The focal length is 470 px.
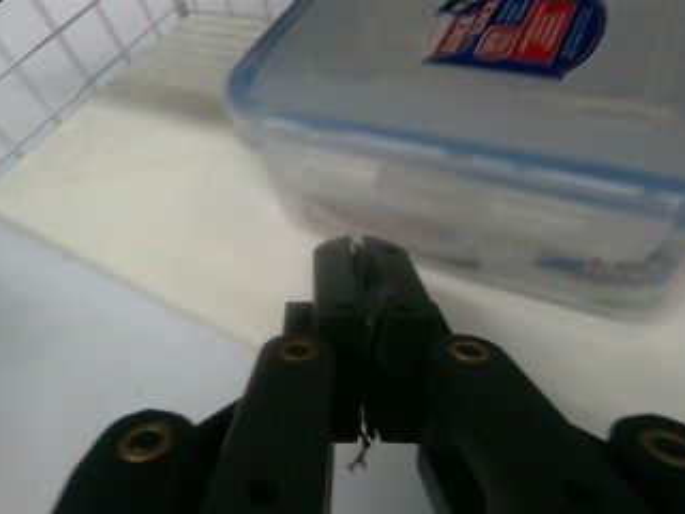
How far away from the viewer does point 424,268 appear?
0.14 m

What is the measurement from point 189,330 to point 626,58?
0.460 ft

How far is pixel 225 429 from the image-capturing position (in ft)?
0.21

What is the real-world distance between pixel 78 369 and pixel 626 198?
0.16 meters

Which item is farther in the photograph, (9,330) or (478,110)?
(9,330)

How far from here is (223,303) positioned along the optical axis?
14.4 cm

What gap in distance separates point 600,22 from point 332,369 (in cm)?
10.1

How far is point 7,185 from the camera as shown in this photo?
0.19 meters

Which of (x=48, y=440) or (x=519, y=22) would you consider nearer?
(x=519, y=22)

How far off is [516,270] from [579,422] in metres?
0.04

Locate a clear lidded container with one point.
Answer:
[544,140]

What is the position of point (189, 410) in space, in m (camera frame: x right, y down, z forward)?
(-0.047, 0.047, 0.138)

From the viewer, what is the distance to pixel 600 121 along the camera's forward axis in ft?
0.30

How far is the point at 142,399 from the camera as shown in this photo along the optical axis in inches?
5.59

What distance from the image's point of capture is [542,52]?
0.11 m

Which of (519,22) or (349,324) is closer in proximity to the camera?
(349,324)

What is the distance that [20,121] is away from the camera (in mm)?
249

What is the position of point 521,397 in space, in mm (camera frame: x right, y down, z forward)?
(24, 19, 63)
